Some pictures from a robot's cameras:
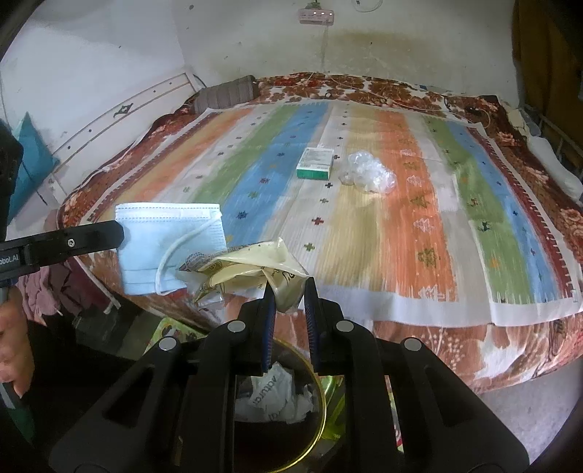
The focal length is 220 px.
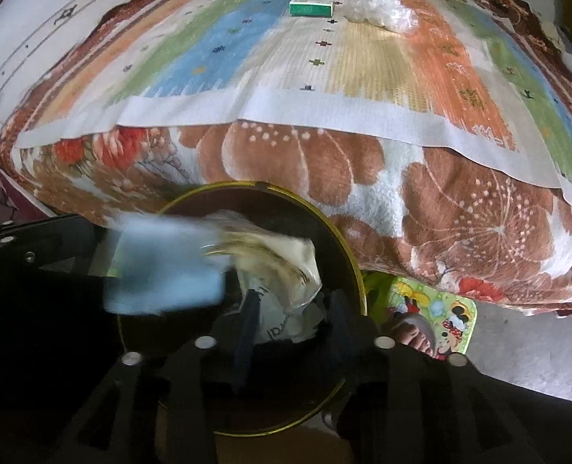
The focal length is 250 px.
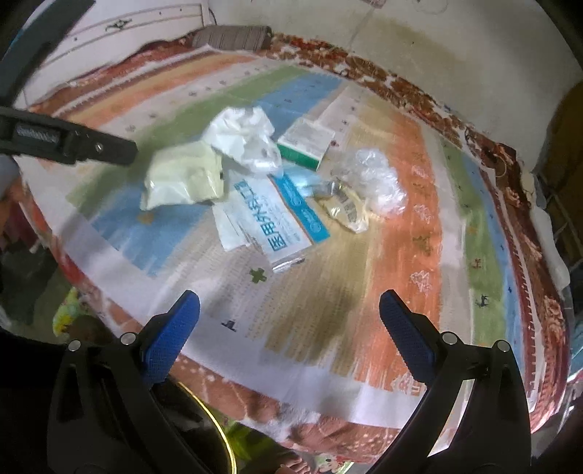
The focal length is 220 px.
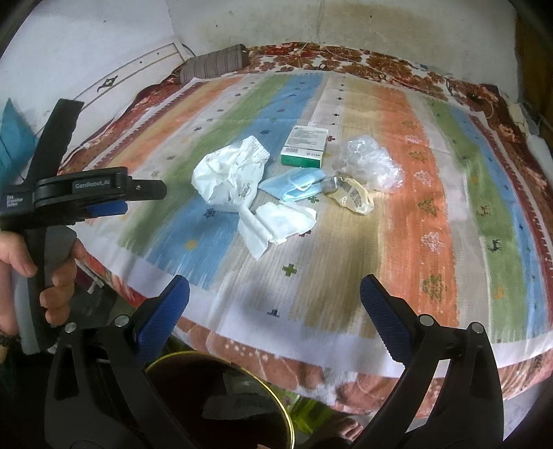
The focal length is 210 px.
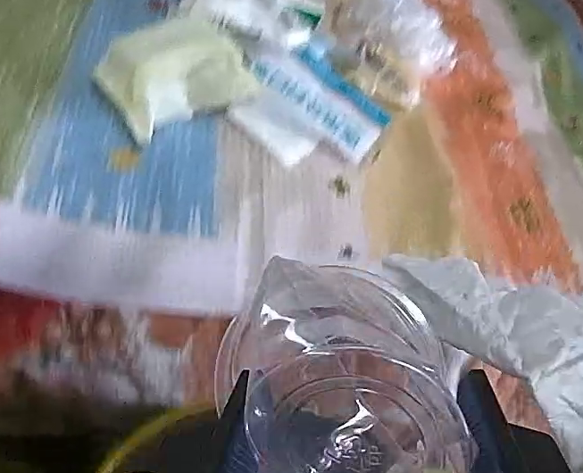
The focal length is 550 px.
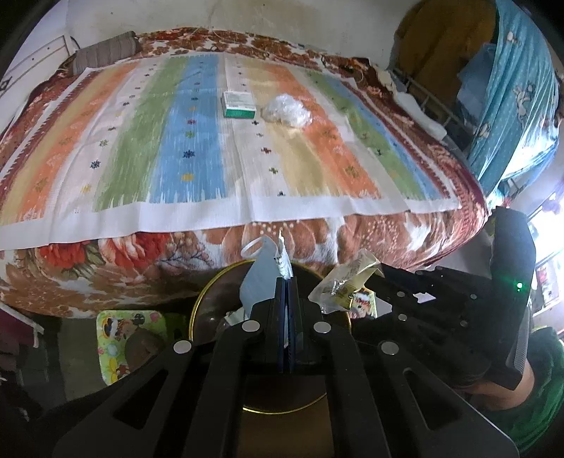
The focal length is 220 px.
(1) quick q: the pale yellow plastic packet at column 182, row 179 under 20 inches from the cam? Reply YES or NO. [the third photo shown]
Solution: YES
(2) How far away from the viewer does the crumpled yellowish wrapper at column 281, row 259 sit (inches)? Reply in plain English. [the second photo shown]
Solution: Close to 5.7 inches.
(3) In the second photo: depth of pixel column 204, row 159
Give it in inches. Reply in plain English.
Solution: That's 8.9 inches.
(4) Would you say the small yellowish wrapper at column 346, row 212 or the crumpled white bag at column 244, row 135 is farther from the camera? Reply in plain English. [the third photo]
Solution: The small yellowish wrapper is further away.
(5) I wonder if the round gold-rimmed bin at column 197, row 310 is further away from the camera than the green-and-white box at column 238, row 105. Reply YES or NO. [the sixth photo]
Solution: NO
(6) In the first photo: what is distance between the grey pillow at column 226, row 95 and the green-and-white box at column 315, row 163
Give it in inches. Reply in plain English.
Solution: I'd say 36.5 inches.
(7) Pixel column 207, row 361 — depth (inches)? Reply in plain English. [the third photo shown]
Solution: Roughly 6.1 inches.
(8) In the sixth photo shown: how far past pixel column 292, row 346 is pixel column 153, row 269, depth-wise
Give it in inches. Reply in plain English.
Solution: Pixel column 153, row 269 is 7.8 inches farther back.
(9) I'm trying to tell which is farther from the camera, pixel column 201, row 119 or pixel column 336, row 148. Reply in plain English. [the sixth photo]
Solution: Probably pixel column 336, row 148.
